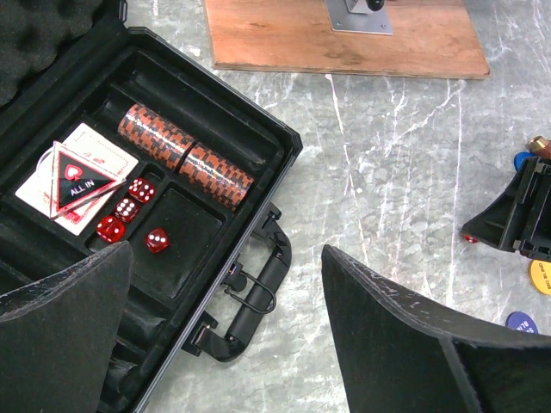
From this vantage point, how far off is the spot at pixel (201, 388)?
335 millimetres.
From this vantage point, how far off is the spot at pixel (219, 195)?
358 millimetres.
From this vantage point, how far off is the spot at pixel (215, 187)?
354 millimetres.
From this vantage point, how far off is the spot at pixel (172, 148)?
345 millimetres.
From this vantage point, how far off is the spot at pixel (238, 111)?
391 millimetres.
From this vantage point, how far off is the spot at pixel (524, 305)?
502 millimetres.
